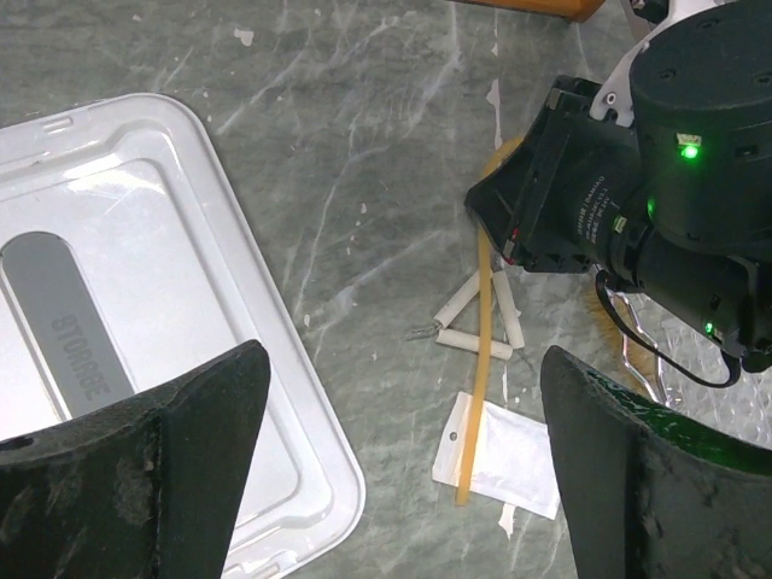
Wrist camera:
How far off are the gripper fingertips from the white packet? Reply in plain English. -> The fingertips are 0.236 m from the white packet.
How far left or right of the fingertips is the lid? Reply in plain English. -> Best guess: 0.184 m to the left.
what depth is the lid at
Reply in plain English. -> Its depth is about 0.288 m.
